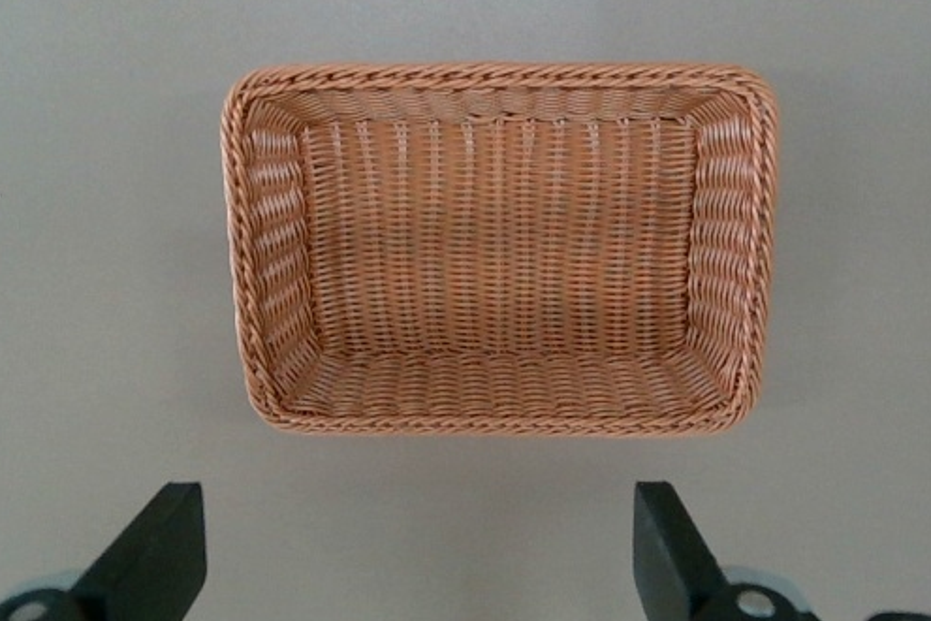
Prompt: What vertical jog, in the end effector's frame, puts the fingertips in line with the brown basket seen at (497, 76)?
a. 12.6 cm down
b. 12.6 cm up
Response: b.

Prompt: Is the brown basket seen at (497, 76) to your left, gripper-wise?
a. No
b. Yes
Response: a.

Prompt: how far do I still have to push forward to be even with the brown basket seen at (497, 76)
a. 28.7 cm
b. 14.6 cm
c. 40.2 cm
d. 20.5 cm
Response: a.

